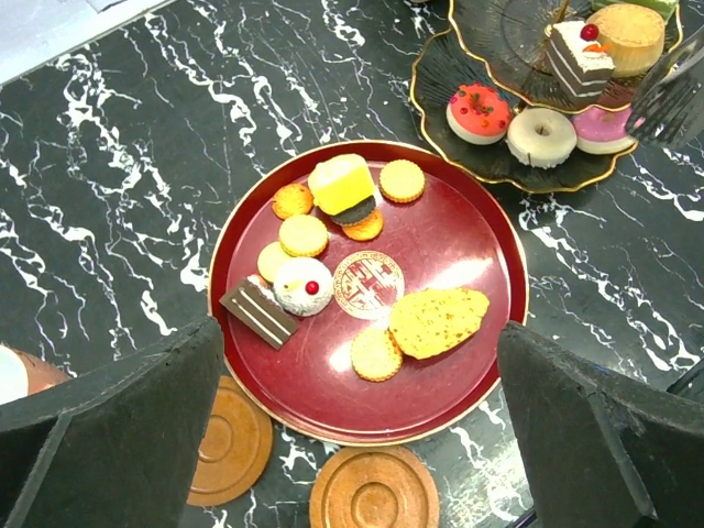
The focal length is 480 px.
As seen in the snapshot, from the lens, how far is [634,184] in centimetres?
50.3

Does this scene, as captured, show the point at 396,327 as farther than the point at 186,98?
No

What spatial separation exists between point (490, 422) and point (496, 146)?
282 millimetres

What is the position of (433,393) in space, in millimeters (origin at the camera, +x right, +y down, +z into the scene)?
(75, 118, 431)

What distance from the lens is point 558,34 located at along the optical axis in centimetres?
38.2

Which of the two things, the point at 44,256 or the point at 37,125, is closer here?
the point at 44,256

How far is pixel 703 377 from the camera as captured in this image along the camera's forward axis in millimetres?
432

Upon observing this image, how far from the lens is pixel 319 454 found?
42.1 cm

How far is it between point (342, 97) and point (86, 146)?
295 millimetres

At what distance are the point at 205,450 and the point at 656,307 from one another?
447 mm

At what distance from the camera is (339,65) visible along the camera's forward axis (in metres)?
0.569

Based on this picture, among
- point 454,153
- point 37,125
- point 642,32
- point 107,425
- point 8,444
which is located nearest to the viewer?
point 8,444

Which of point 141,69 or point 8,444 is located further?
point 141,69

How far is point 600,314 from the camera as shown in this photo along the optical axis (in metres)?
0.456

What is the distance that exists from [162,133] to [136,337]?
233 mm

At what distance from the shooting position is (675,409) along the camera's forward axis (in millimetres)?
76

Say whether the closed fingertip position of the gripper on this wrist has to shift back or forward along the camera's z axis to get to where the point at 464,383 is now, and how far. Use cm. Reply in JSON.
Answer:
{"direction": "forward", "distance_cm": 28.4}

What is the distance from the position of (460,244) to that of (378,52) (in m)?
0.265

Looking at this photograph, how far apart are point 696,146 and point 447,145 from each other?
0.287 meters

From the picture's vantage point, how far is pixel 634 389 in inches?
3.43

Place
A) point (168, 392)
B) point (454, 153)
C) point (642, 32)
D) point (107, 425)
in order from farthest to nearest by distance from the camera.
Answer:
point (454, 153), point (642, 32), point (168, 392), point (107, 425)

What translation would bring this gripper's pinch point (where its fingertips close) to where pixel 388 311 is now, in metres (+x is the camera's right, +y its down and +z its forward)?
(0.034, 0.027, 0.310)

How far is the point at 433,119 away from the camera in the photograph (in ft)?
1.661

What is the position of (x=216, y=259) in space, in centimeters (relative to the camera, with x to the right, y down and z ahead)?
(-13.0, -0.5, 46.1)

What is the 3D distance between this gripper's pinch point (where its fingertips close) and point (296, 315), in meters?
0.318

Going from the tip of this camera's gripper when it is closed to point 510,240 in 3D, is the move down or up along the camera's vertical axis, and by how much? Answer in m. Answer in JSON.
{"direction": "up", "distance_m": 0.042}

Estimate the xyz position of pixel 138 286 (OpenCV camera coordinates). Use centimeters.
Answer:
(-21.4, 2.3, 48.1)
